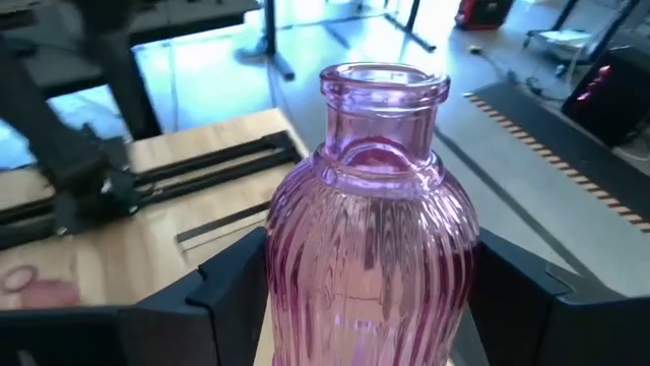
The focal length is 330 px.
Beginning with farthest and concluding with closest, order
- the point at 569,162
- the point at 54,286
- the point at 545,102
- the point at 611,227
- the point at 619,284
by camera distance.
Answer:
the point at 545,102
the point at 569,162
the point at 611,227
the point at 619,284
the point at 54,286

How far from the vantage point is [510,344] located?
0.241 feet

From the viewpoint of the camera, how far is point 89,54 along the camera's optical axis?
0.77 metres

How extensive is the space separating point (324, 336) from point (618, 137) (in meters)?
2.83

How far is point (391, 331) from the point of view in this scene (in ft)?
0.27

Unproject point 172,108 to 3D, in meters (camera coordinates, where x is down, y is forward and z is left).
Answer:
(-0.483, 2.100, 1.026)

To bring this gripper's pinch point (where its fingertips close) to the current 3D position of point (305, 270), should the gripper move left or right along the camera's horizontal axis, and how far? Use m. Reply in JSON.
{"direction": "left", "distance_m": 0.017}

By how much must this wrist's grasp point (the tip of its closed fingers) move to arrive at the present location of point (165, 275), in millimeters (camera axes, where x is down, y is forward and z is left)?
(128, 416, 278)

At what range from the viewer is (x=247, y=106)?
7.189 ft

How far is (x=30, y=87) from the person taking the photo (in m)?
0.41

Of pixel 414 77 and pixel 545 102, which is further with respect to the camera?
pixel 545 102

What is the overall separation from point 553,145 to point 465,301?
252.0cm

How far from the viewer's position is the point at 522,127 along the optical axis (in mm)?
2261

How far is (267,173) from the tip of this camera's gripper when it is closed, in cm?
59.4

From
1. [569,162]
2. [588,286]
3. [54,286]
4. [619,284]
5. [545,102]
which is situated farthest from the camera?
[545,102]

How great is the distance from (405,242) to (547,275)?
0.03 m

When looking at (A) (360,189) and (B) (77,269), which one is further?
(B) (77,269)

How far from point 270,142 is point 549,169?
6.425 feet

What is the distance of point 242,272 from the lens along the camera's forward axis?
74 mm

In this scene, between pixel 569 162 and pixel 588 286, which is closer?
pixel 588 286

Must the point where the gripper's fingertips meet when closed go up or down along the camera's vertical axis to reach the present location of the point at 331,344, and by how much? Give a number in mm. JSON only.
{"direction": "down", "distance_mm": 23}

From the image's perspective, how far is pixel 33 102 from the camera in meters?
0.41

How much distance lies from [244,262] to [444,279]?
4.8 cm

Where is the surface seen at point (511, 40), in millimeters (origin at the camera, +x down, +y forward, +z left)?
(-1390, 3165, -1737)

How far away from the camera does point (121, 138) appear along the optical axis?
67.8 centimetres

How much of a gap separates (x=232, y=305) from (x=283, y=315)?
2.6 cm

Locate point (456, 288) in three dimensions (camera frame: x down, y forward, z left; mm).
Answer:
(26, 83, -31)
